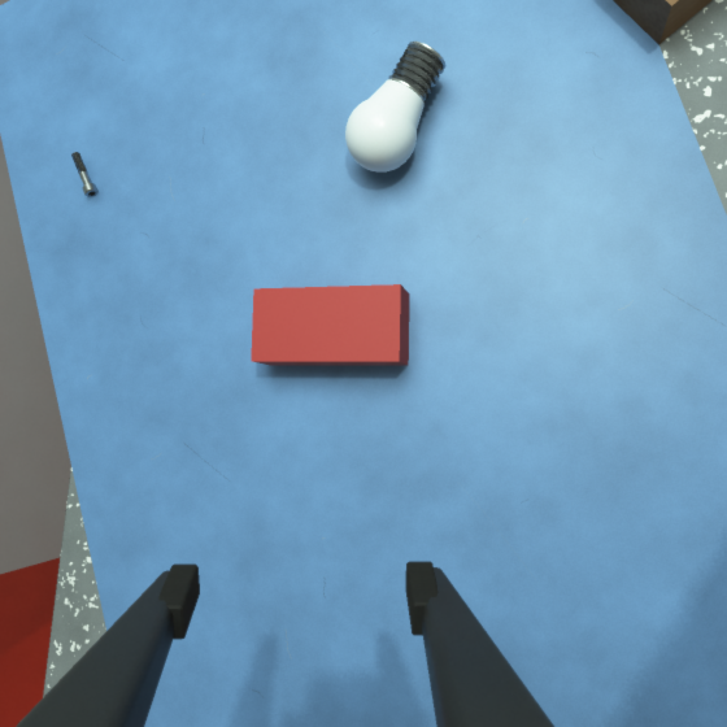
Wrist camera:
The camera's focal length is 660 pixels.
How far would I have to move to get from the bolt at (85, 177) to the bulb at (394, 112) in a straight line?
Close to 8.8 in.
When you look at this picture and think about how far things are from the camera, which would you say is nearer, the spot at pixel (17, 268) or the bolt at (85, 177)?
I'd say the bolt at (85, 177).
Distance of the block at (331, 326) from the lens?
It's about 14.9 in away.
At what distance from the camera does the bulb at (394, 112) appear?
I'd estimate 14.6 in.
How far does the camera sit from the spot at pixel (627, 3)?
Its depth is about 14.7 in.
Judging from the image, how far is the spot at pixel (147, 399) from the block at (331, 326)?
That's roughly 5.6 in.
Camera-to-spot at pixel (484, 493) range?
Roughly 14.8 in from the viewpoint.
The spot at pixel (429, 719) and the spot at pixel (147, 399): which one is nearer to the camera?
Looks like the spot at pixel (429, 719).
